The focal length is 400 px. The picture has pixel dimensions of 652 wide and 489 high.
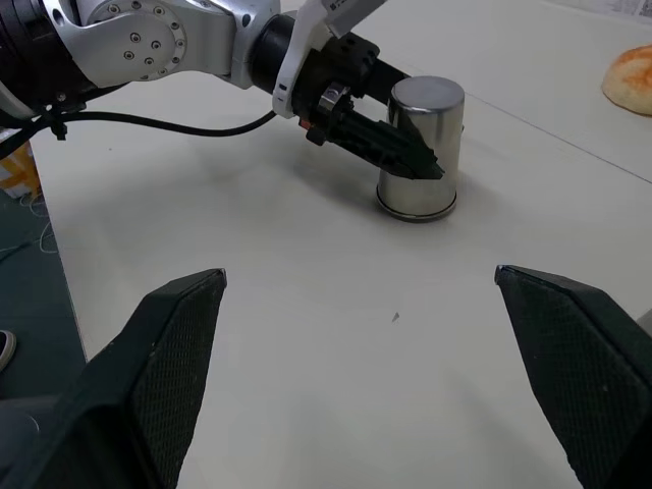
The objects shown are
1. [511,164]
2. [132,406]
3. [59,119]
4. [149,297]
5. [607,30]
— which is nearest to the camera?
[132,406]

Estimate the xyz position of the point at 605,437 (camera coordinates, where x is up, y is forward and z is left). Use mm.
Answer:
(-31, 64, -46)

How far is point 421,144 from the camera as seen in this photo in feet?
0.80

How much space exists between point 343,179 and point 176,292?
25.1 centimetres

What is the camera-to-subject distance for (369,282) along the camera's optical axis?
25.0 centimetres

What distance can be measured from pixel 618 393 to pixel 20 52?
290 millimetres

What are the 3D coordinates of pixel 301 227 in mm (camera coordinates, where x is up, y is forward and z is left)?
(12, 287, 14)

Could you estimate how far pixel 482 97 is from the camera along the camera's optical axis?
390 mm

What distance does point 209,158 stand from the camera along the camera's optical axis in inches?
13.72

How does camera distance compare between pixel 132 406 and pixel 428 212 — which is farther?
pixel 428 212

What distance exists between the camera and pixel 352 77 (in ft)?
0.80

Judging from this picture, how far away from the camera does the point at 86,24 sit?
218 mm

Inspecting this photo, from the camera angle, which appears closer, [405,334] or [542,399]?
[542,399]

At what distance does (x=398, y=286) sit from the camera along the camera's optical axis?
246mm

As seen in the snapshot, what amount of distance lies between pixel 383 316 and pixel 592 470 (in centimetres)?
16.5

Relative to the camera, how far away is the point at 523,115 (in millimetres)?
366

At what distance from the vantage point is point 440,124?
0.24m

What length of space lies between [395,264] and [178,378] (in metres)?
0.20

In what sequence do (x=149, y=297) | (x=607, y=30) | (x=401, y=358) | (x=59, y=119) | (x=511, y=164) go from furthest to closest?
(x=607, y=30) → (x=511, y=164) → (x=59, y=119) → (x=401, y=358) → (x=149, y=297)

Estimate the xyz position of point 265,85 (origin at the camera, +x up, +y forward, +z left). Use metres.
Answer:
(0.104, 0.262, 0.036)

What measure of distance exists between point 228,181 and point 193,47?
0.11 meters

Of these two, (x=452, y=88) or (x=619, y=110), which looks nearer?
(x=452, y=88)

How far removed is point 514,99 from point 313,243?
0.26 m
